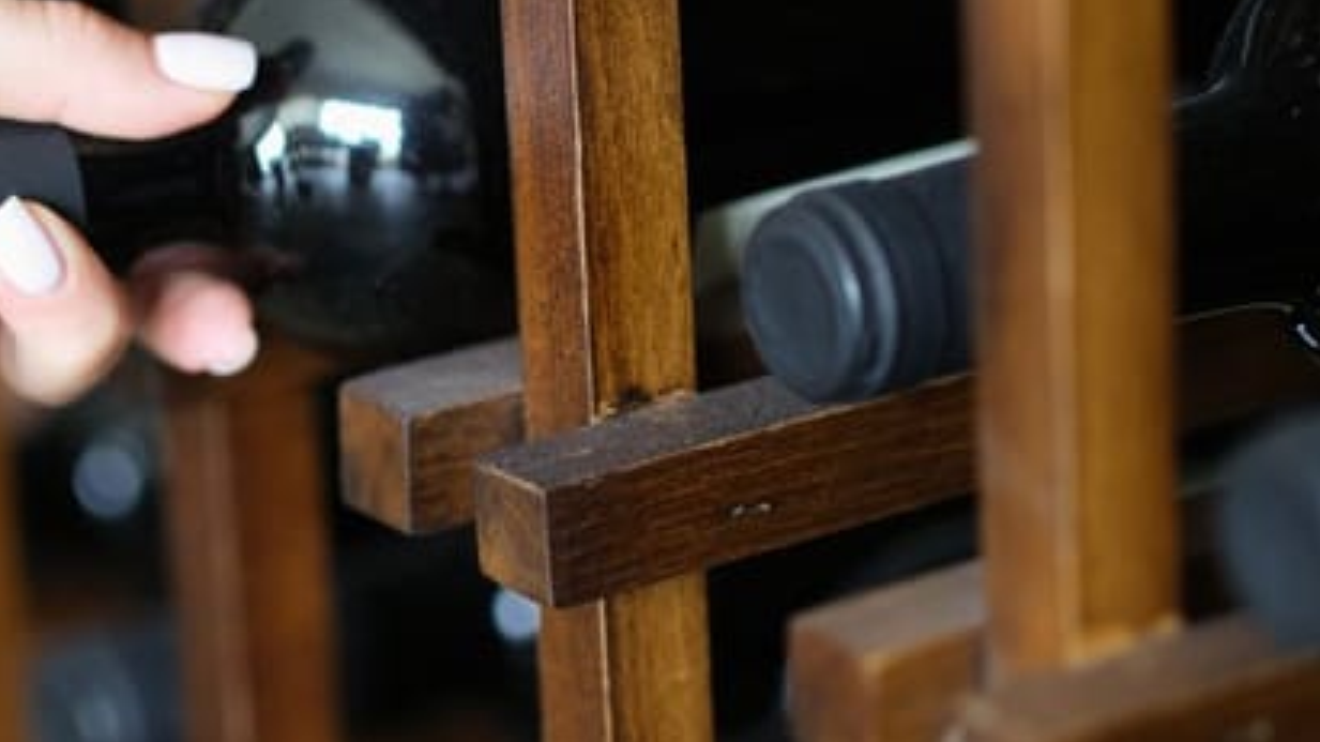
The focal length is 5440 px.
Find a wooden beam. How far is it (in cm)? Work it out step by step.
Position in the image: (791, 467)
Edges: (486, 534), (1305, 358)
Span in the image = sqrt((1305 - 486)^2 + (534 - 358)^2) = 838 px
Physical span: about 12.4 cm
Distance from the camera = focal length * physical span / span in the image = 5440 * 12.4 / 838 = 80.5 cm
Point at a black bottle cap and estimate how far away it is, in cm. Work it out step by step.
Position in the image: (862, 284)
Edges: (765, 367), (965, 181)
Span in the image = sqrt((965 - 765)^2 + (367 - 181)^2) = 273 px
Physical span: about 3.8 cm
Distance from the camera = focal length * physical span / span in the image = 5440 * 3.8 / 273 = 75.7 cm
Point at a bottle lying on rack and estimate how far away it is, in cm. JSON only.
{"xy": [1270, 200], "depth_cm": 80.8}
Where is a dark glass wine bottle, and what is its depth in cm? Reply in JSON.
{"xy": [425, 78], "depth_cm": 88.1}
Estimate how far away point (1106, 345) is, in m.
0.706
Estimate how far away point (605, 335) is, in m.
0.812
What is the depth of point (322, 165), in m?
0.882
